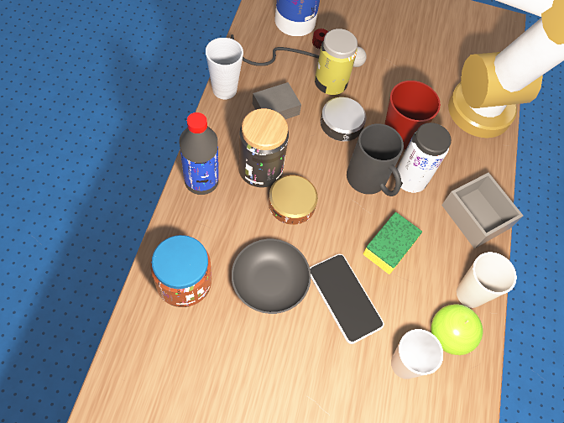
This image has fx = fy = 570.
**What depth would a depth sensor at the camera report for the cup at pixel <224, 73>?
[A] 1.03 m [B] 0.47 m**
[A]

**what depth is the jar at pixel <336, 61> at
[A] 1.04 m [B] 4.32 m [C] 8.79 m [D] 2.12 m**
[A]

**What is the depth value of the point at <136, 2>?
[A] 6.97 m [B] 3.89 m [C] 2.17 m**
[C]

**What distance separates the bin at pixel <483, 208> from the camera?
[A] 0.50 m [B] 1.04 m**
[B]

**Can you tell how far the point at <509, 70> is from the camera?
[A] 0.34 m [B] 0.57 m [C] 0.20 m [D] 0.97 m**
[D]

